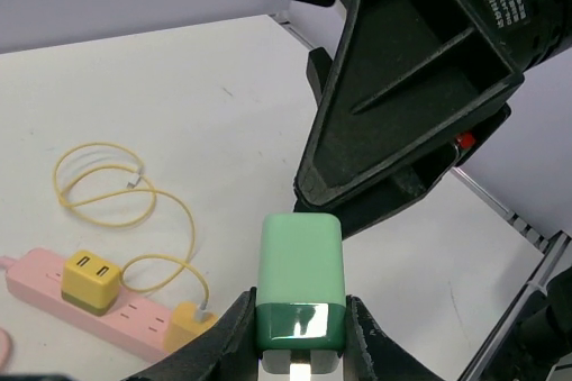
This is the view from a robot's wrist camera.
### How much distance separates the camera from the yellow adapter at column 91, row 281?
360 mm.

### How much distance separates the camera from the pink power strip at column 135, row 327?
395 mm.

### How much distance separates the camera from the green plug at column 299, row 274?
130 mm.

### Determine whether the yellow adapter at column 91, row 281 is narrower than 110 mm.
Yes

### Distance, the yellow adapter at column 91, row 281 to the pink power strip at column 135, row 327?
It's about 60 mm.

